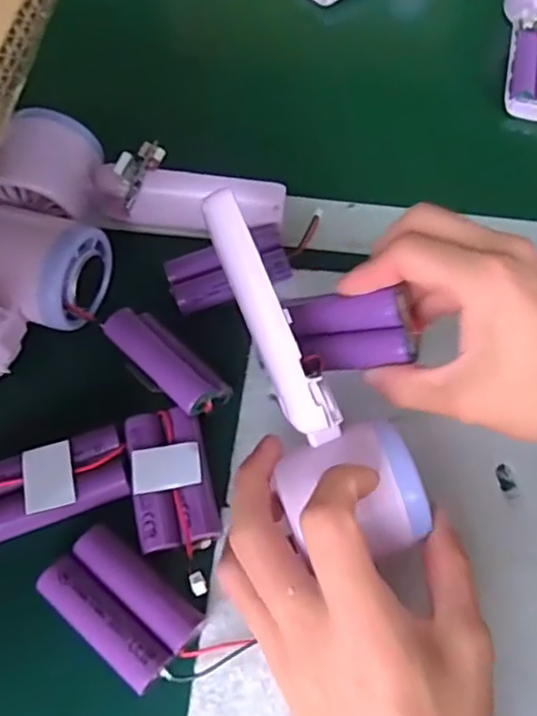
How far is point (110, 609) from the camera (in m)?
0.271
